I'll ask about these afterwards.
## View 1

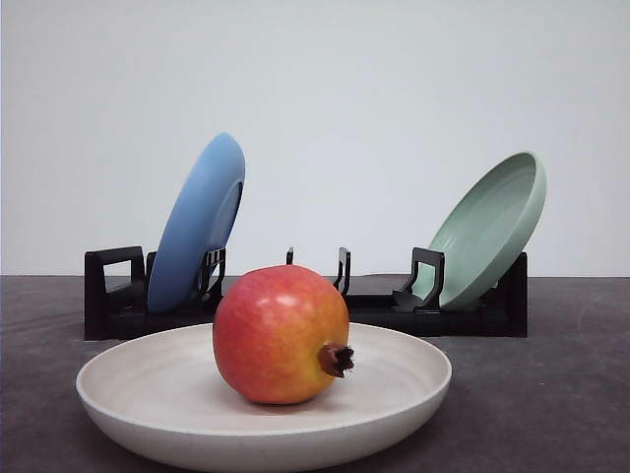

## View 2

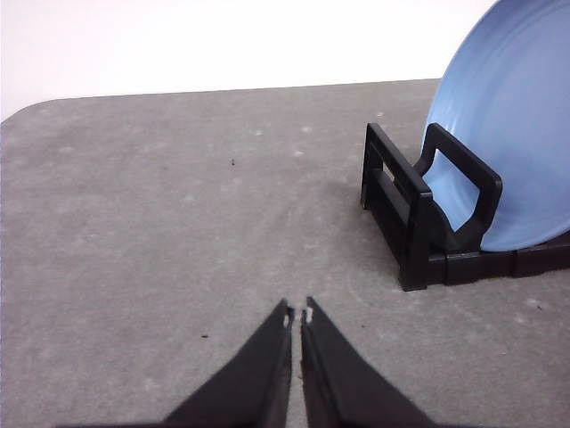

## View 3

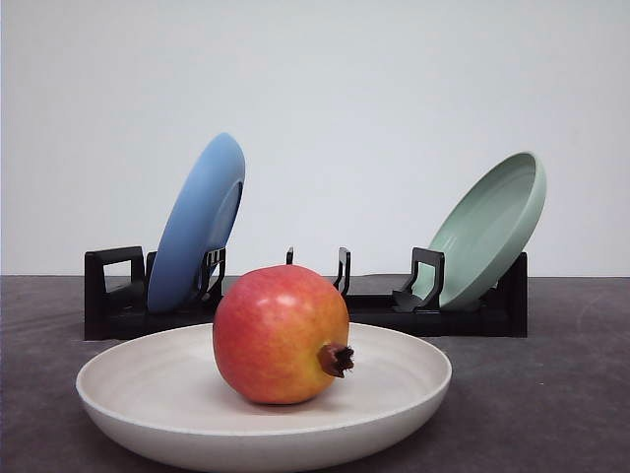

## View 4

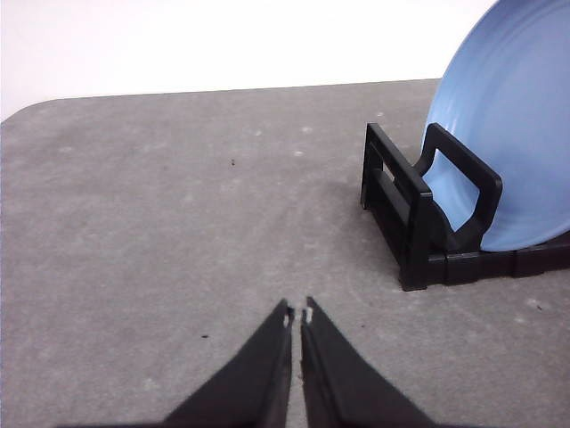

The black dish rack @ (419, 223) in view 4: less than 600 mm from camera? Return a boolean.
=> true
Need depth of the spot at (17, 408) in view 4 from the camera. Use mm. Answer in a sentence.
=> It's 222 mm away.
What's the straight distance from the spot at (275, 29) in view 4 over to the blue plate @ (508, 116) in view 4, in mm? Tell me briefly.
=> Around 446 mm, point to point.
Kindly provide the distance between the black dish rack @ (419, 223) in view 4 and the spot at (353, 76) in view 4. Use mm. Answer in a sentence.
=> It's about 508 mm.
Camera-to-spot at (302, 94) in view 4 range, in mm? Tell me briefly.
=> 668 mm or so.
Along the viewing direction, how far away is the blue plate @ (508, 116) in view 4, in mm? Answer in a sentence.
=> The depth is 319 mm.
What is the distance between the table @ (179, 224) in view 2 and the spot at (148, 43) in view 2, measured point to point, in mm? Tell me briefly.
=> About 420 mm apart.
